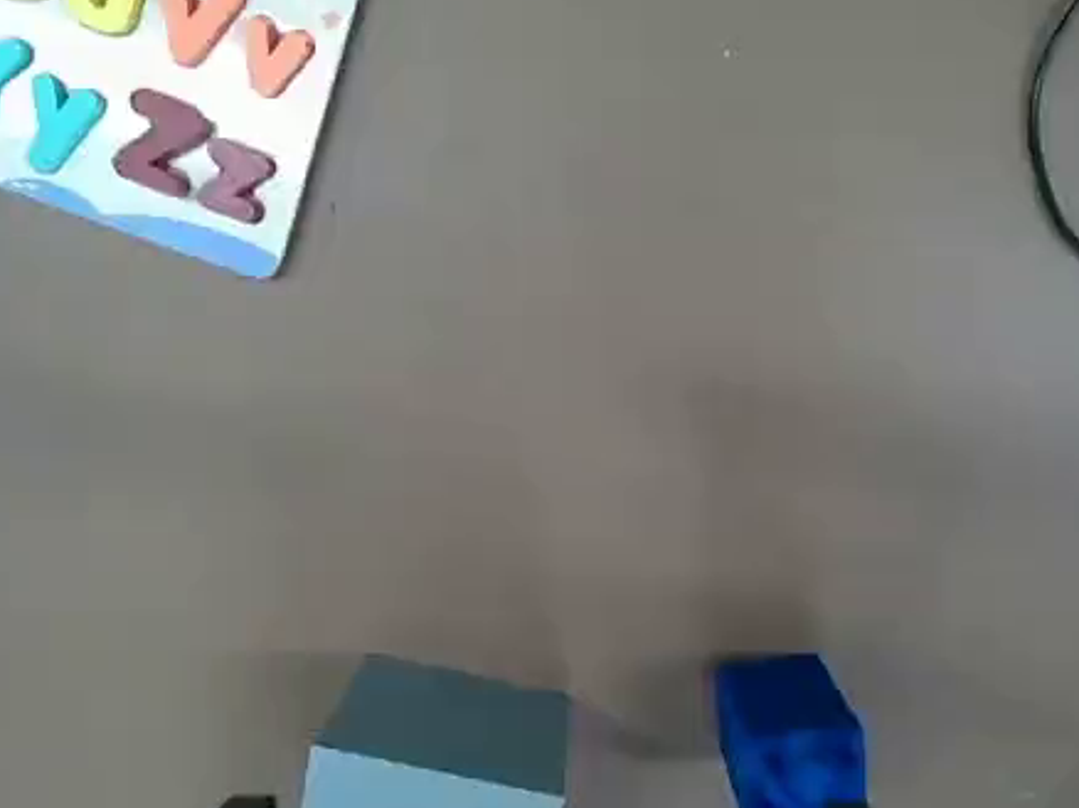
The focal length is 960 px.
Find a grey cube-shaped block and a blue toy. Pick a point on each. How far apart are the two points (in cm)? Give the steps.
Grey cube-shaped block: at (439, 764), depth ≈ 33.8 cm
Blue toy: at (789, 727), depth ≈ 35.6 cm
Difference in the image plane ≈ 12.7 cm
Depth difference = 35.6 − 33.8 = 1.8 cm
Straight-line distance = √(difference in the image plane² + depth difference²) = √(12.7² + 1.8²) = 12.8 cm
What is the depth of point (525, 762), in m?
0.35
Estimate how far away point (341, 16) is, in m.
0.34
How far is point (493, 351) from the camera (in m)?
0.37
